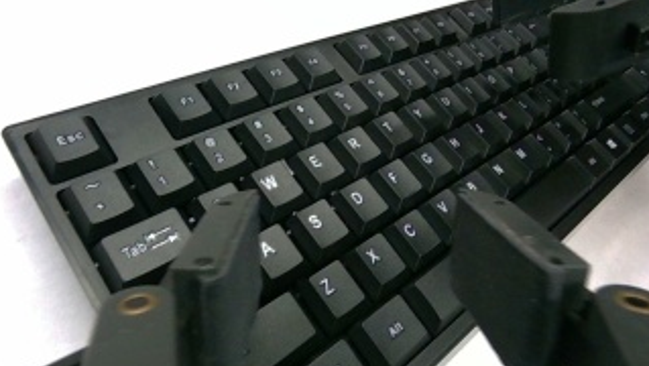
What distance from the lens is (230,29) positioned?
211 mm

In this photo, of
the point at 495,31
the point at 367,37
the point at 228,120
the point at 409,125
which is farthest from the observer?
the point at 495,31

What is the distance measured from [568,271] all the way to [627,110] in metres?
0.24

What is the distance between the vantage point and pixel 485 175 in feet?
0.58

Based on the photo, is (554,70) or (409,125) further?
(409,125)

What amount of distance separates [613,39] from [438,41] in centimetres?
10.5

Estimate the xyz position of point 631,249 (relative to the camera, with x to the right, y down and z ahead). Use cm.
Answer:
(14.7, 3.2, 21.0)

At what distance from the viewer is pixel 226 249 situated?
0.07 metres

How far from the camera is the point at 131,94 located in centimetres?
14.7

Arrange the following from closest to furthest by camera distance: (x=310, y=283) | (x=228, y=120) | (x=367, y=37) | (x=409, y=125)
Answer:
1. (x=310, y=283)
2. (x=228, y=120)
3. (x=409, y=125)
4. (x=367, y=37)

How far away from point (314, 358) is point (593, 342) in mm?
73

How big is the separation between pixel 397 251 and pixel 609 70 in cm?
8.7

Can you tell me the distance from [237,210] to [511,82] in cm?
18.0

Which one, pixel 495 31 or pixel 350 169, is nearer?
pixel 350 169

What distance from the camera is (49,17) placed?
0.18 meters

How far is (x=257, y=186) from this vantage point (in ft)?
0.46

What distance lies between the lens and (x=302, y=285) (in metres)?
0.13

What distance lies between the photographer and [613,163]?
21.2 centimetres

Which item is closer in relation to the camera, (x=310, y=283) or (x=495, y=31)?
(x=310, y=283)

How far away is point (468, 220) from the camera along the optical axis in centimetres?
9.1

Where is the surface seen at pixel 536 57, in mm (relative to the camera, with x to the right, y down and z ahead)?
(115, -68, 242)

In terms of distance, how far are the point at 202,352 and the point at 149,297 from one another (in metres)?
0.01

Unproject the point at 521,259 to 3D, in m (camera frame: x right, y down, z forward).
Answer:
(0.033, 0.013, 0.074)
